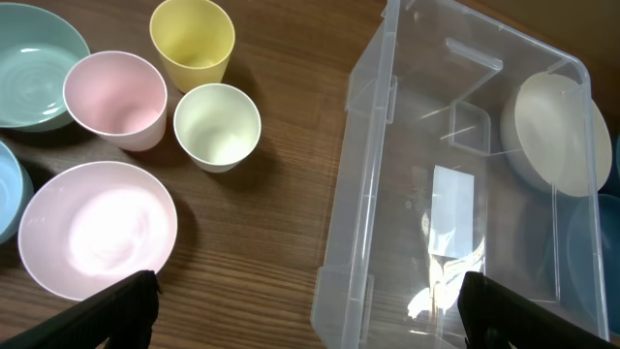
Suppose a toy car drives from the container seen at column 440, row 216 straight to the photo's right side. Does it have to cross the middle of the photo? no
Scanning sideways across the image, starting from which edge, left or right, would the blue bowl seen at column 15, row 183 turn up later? right
